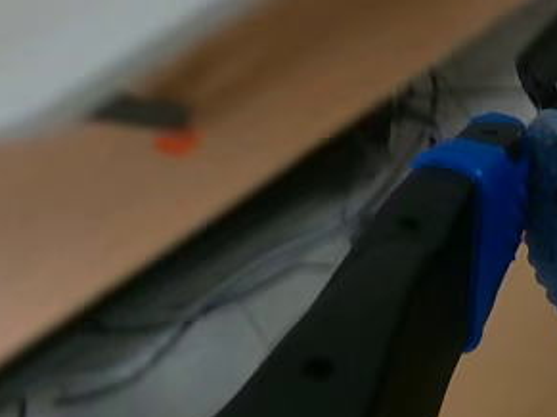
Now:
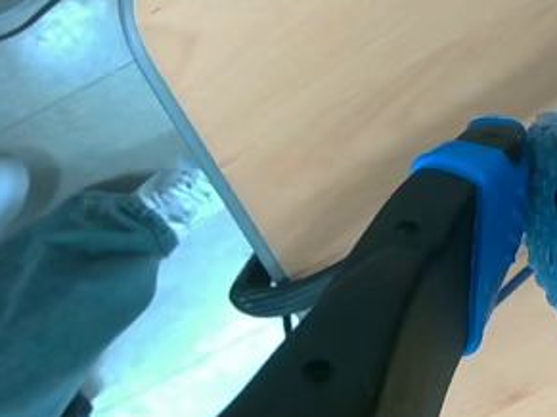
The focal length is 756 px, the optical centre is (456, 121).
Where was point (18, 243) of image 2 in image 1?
out of view
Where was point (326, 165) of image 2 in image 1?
out of view
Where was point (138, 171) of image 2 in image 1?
out of view
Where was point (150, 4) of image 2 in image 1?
hidden
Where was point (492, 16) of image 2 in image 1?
[541, 388]
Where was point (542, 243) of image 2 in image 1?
on the gripper
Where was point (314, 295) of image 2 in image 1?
out of view
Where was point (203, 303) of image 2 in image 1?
out of view
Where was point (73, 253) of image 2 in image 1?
out of view
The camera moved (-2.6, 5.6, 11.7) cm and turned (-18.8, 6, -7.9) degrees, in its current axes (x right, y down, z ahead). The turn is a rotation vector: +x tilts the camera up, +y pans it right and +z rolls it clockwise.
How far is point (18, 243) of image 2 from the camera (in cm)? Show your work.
Match in image 1: out of view, so can't triangulate
Depth ≈ 95.1 cm
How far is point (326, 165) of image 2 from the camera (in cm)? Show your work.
Match in image 1: out of view, so can't triangulate
Depth ≈ 35.3 cm
